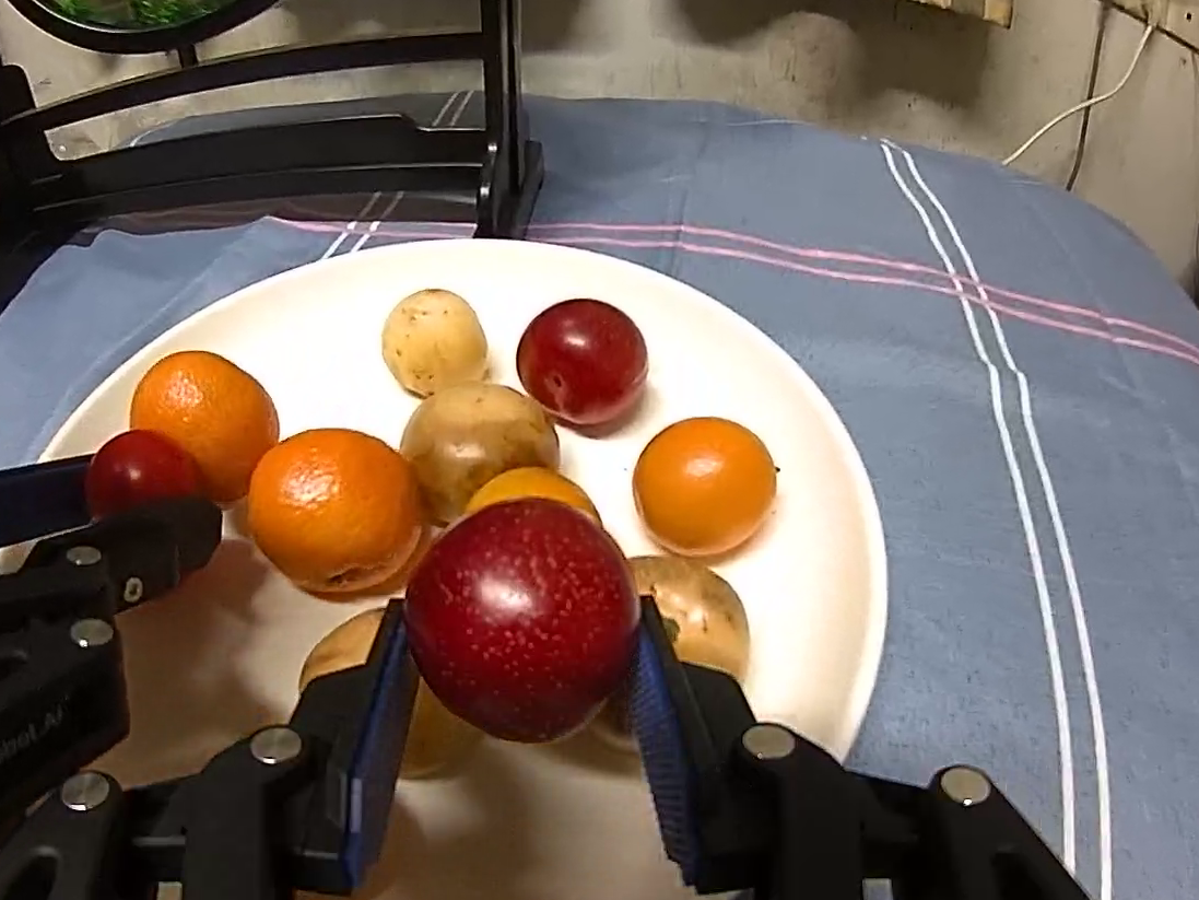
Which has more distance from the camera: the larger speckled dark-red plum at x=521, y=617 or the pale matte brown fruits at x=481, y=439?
the pale matte brown fruits
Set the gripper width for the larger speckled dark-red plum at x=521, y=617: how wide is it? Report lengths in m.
approx. 0.037m
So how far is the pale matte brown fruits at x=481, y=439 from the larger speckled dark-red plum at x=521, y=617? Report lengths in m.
approx. 0.090m
